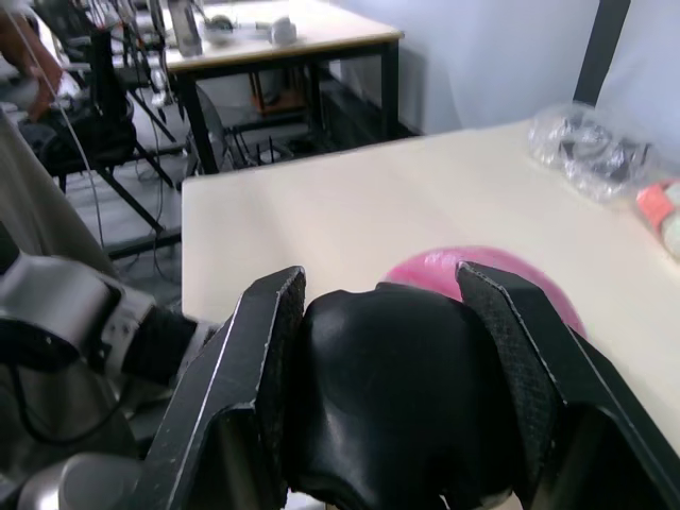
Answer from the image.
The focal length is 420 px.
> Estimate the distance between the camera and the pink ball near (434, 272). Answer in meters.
0.316 m
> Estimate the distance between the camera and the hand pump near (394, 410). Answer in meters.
0.066 m
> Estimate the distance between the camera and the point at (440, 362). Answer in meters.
0.072 m
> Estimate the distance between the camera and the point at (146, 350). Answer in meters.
0.320 m
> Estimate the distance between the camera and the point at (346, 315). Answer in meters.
0.081 m
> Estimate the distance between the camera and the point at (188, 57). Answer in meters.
1.353 m
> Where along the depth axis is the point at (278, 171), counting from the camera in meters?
0.796 m
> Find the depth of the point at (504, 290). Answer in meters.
0.075 m
